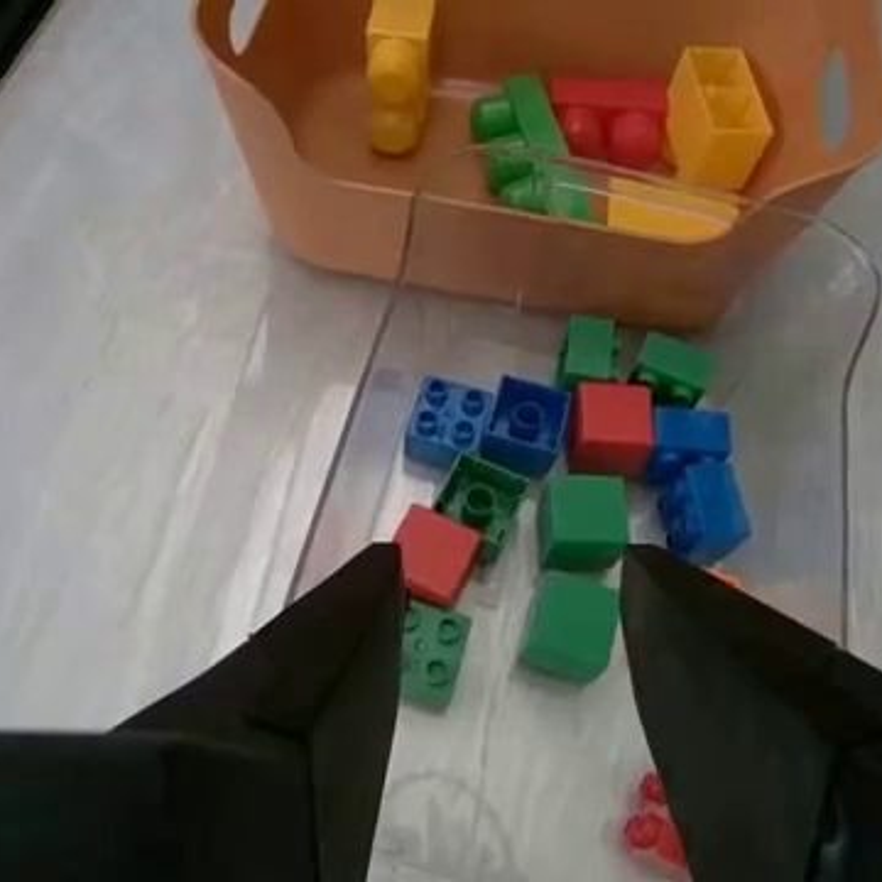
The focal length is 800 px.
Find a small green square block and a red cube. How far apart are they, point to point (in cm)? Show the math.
Small green square block: pixel (437, 628), depth ~ 29.9 cm
Red cube: pixel (611, 420), depth ~ 33.6 cm
Offset in the image plane ~ 10.9 cm
Depth offset = 33.6 - 29.9 = 3.7 cm
Straight-line distance = sqrt(offset in the image plane**2 + depth offset**2) = sqrt(10.9**2 + 3.7**2) = 11.5 cm
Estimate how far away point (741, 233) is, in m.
0.321
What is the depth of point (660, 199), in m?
0.359
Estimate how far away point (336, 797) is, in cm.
6.9
